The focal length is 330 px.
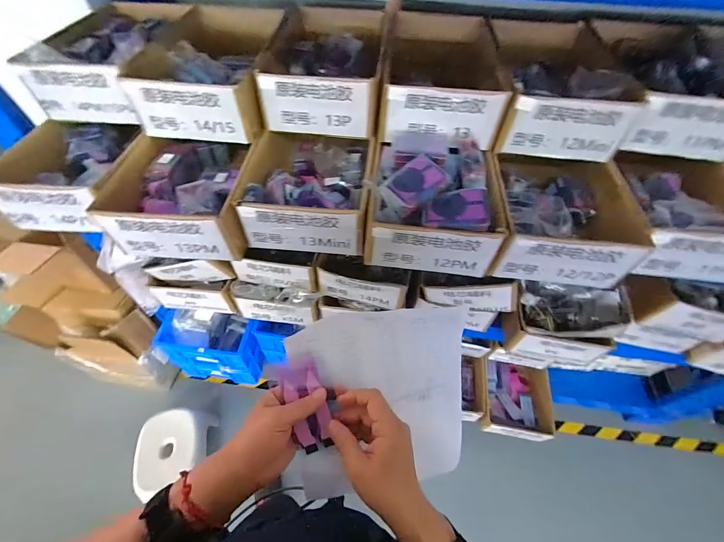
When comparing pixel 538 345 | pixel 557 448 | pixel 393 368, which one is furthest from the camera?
pixel 557 448

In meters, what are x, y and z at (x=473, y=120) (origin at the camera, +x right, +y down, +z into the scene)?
(0.200, -0.271, 0.591)

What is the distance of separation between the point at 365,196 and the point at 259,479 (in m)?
0.41

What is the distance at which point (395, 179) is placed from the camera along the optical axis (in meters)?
0.56

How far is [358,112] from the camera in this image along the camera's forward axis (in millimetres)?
614

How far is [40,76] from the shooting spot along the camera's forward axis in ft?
1.91

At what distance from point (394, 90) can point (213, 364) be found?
103.4 cm

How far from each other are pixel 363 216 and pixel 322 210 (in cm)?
6.9

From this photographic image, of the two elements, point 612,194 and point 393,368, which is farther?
point 612,194

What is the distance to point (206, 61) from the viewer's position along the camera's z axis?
629 mm

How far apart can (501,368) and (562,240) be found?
2.966 ft

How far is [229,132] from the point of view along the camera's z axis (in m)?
0.62

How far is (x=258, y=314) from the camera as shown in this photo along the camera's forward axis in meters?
0.92

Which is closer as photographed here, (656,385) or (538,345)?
(538,345)

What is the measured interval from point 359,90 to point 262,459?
579mm

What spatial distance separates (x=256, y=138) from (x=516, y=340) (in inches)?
31.28

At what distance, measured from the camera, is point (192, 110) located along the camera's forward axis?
58.9 cm

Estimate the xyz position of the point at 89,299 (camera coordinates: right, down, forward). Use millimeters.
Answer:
(-1043, 109, 1242)

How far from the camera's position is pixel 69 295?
1214 millimetres

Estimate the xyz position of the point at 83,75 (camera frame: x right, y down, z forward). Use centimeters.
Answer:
(-50.4, -35.4, 58.2)

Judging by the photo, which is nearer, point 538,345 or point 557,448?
point 538,345

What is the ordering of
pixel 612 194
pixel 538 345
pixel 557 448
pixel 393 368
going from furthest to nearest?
pixel 557 448, pixel 538 345, pixel 612 194, pixel 393 368

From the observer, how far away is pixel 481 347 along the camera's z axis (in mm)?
1205
